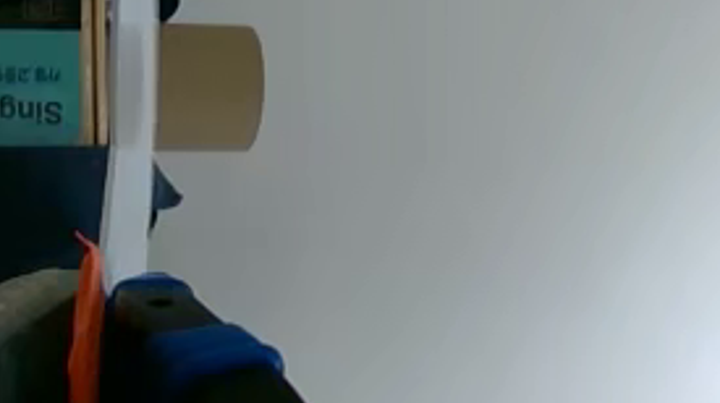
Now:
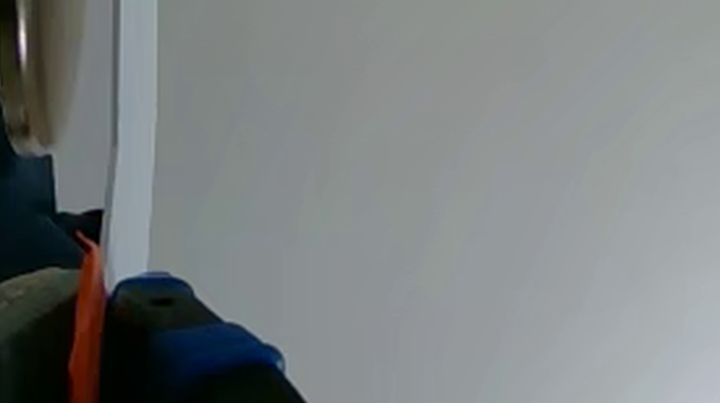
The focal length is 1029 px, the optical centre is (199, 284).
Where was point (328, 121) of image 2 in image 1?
out of view
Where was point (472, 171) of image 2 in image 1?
out of view
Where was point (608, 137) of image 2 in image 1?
out of view
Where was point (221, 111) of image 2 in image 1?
out of view
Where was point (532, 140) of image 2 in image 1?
out of view
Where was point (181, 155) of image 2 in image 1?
out of view
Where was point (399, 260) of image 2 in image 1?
out of view
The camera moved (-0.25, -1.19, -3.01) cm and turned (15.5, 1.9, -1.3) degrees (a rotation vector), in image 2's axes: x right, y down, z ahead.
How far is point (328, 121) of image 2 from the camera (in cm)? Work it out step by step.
Match in image 1: out of view, so can't triangulate
Depth by eye ≈ 98.0 cm
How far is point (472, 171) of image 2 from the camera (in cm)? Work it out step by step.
Match in image 1: out of view, so can't triangulate
Depth by eye ≈ 100.6 cm
